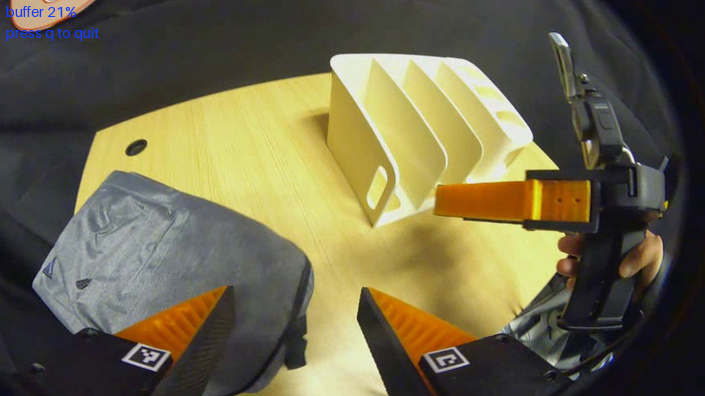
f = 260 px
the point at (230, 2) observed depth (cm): 32.8
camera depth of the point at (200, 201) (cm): 32.9
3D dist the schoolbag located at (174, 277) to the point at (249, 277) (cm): 10.0
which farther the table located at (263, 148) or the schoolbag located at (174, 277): table
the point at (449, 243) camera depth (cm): 40.7
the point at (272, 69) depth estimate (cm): 56.0
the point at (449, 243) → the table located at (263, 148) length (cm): 38.5
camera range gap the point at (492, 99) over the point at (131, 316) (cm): 22.9
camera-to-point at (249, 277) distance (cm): 28.0
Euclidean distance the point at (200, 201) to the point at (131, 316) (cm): 21.7
